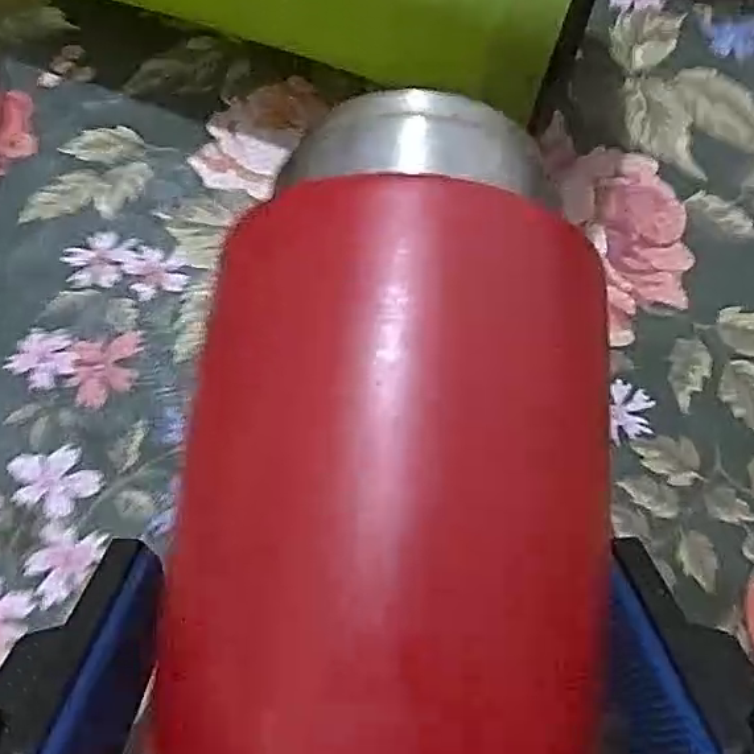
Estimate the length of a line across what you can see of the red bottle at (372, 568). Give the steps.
Real span ≈ 5.5 cm
Edges: (170, 554), (606, 585)
Span in pixels = √((606 - 170)² + (585 - 554)²) = 437 px
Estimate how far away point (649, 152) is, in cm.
17.9
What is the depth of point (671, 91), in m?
0.187
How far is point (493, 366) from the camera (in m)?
0.092
